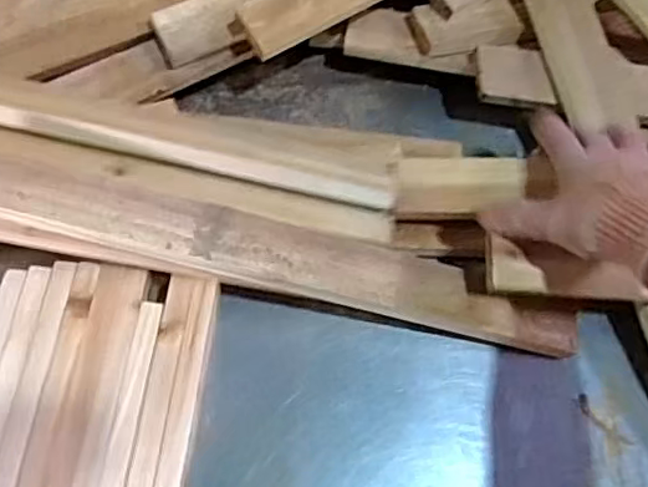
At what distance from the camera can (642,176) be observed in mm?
505

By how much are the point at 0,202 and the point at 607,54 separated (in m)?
0.539

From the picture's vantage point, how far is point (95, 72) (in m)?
0.612

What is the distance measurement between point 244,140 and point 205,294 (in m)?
0.144

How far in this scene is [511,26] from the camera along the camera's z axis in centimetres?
67.8

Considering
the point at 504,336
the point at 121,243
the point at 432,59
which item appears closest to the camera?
the point at 121,243

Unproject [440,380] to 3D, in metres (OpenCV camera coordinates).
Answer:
(0.098, 0.115, 0.601)

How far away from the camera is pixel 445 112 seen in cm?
71.9

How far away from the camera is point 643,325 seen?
608 millimetres

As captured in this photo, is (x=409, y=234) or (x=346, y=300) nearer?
(x=346, y=300)

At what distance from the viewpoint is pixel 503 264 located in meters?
0.554

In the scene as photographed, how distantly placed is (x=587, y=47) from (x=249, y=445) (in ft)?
1.506

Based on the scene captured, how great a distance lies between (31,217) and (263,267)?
0.568 ft

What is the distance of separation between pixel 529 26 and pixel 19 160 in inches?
18.79

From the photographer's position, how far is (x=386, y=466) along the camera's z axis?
0.561 metres

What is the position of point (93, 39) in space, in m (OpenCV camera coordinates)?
(-0.208, -0.185, 0.619)

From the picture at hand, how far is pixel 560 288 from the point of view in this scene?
553mm

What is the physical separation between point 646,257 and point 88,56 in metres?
0.479

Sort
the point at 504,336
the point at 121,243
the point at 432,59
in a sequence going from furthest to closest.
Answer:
the point at 432,59 → the point at 504,336 → the point at 121,243

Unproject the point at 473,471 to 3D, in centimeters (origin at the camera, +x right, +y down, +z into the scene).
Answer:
(11.8, 18.1, 56.9)

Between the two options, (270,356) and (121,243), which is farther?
(270,356)

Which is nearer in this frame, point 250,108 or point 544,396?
point 544,396

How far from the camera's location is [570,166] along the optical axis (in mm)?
530
